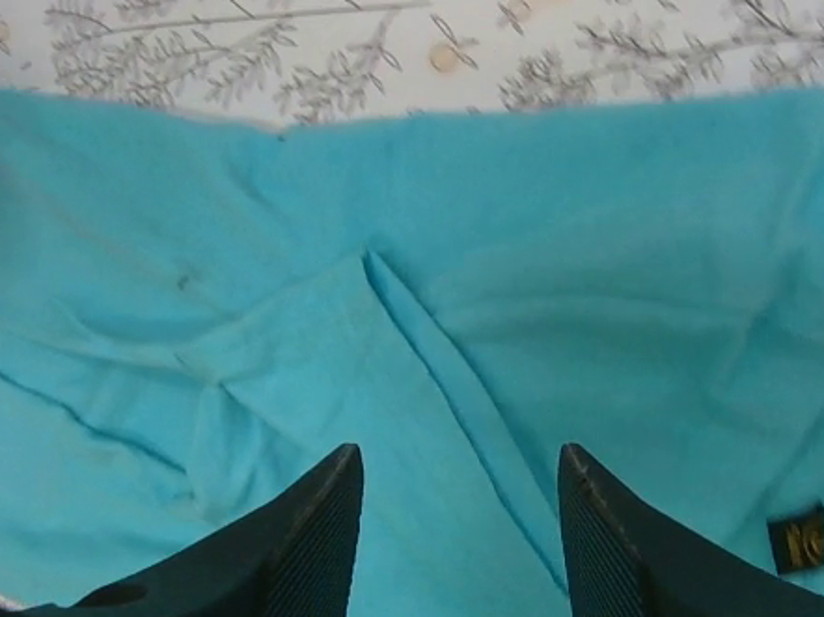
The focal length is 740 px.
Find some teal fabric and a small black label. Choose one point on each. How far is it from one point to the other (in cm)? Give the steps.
Teal fabric: pixel (752, 297), depth ~ 19.4 cm
Small black label: pixel (796, 535), depth ~ 19.7 cm
Offset across the image ~ 6.6 cm
Depth offset = 19.7 - 19.4 = 0.3 cm
Distance = sqrt(offset across the image**2 + depth offset**2) = sqrt(6.6**2 + 0.3**2) = 6.6 cm
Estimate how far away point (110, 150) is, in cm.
28.3
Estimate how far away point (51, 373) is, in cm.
31.0
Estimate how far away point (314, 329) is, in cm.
24.5
